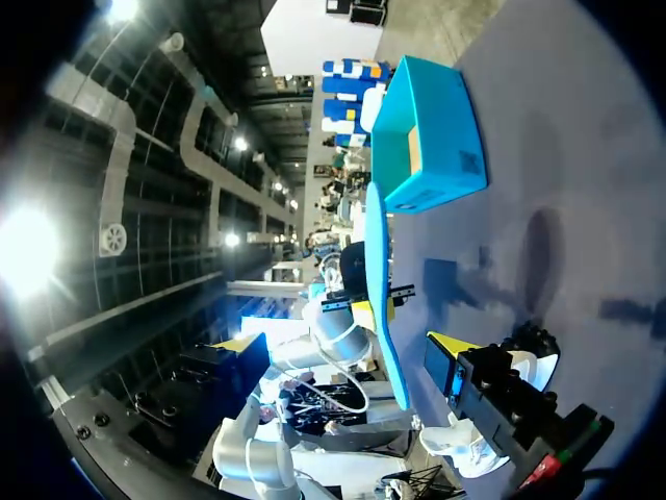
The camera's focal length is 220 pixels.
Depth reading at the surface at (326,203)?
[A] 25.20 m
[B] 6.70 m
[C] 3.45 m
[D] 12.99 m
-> B
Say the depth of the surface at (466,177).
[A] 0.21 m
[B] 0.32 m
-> B
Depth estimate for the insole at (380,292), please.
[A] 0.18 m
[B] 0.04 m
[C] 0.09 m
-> A
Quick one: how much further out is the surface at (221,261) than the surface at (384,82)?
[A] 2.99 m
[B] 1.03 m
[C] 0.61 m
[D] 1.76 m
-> A
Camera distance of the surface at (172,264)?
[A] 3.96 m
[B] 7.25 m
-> A
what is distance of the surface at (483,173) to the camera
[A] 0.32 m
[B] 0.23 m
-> A
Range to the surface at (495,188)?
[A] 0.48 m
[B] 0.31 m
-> B
